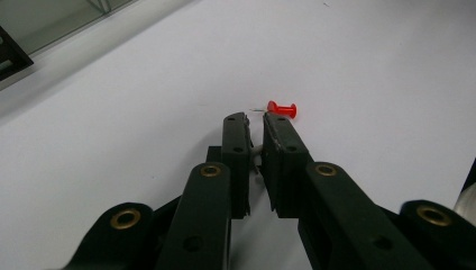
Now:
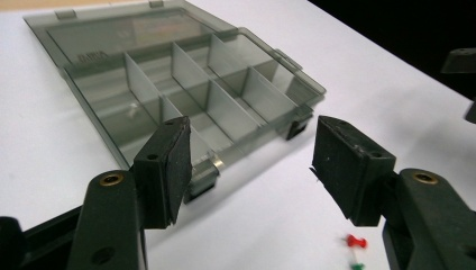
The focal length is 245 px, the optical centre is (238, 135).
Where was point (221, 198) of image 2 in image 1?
[54, 80]
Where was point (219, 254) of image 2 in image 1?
[39, 161]
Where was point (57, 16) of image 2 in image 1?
out of view
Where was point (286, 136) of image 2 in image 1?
out of view
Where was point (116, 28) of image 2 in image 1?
out of view
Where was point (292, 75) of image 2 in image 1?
out of view
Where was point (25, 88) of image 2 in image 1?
out of view
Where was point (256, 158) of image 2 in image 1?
[125, 17]
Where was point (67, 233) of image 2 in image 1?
on the gripper
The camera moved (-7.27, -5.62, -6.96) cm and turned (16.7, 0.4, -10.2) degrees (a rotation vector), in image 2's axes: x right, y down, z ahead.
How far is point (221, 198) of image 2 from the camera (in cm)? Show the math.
Same point in image 1: (54, 80)
Lens distortion: small
With the camera's turn undone = (54, 80) rotated by (-16.7, -0.4, 10.2) degrees = (65, 121)
Parallax in x = 65 - 221 = -156 px
Pixels from centre = 65 - 238 = -173 px
Depth = (focal length · move right - pixels from centre · move ahead) / parallax = (245 · (-7.27) - (-173) · (-6.96)) / (-156) = (-1781.15 - 1204.08) / (-156) = -2985.23 / (-156) = 19.1 cm
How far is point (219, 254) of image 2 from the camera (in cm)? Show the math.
Same point in image 1: (39, 161)
Lens distortion: small
With the camera's turn undone = (39, 161) rotated by (-16.7, -0.4, 10.2) degrees = (17, 198)
Parallax in x = 17 - 219 = -202 px
Pixels from centre = 17 - 238 = -221 px
Depth = (focal length · move right - pixels from centre · move ahead) / parallax = (245 · (-7.27) - (-221) · (-6.96)) / (-202) = (-1781.15 - 1538.16) / (-202) = -3319.31 / (-202) = 16.4 cm
